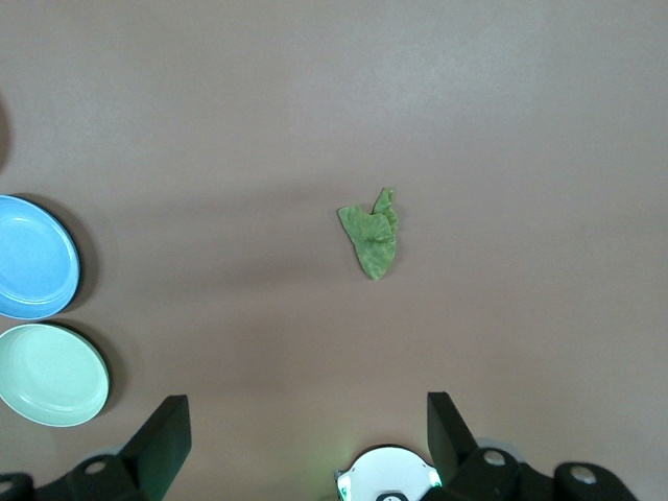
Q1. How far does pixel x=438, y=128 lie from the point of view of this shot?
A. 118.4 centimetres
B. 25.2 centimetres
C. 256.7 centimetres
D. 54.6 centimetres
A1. D.

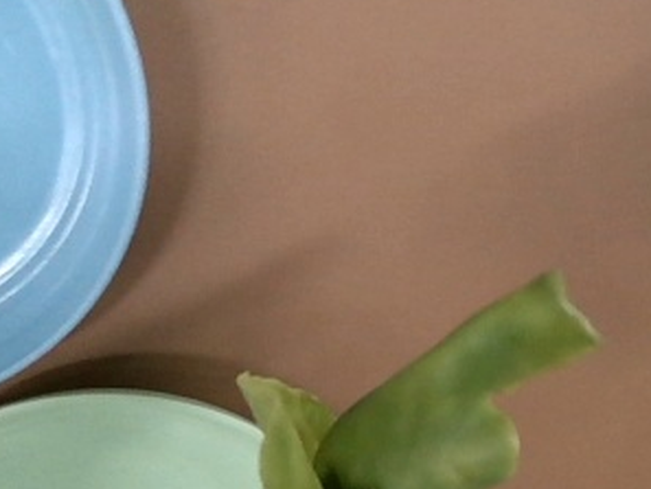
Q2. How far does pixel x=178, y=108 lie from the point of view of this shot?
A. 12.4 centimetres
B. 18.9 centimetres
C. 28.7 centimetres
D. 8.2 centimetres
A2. C.

